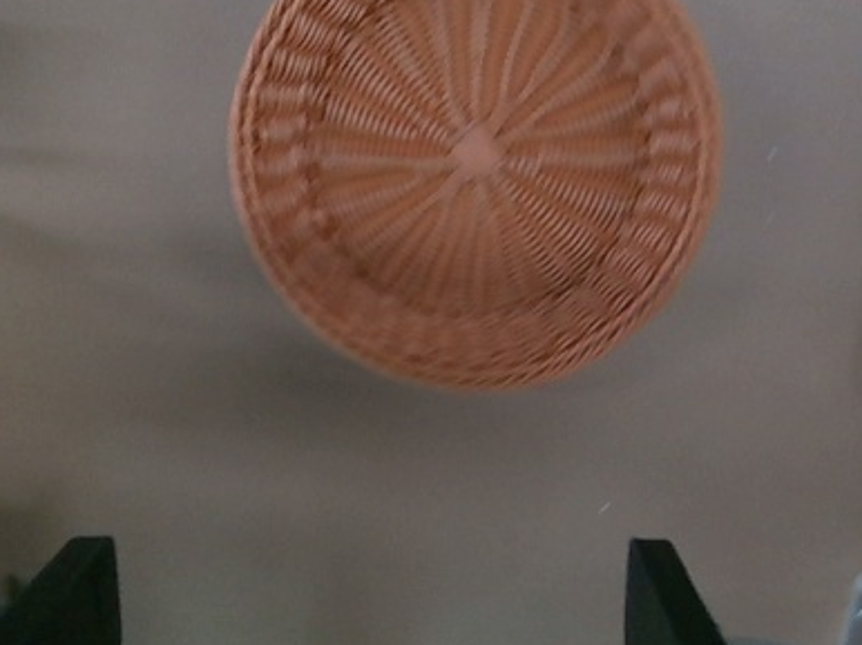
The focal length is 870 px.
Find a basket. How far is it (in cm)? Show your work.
Position in the image: (474, 128)
Endpoints: (231, 142), (717, 142)
Apparent span = 717 - 231 = 486 px
Real span ~ 29.0 cm
Distance = focal length * real span / apparent span = 870 * 29.0 / 486 = 51.9 cm
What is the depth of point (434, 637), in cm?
65.9
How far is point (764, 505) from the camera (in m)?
0.623
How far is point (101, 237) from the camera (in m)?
0.594
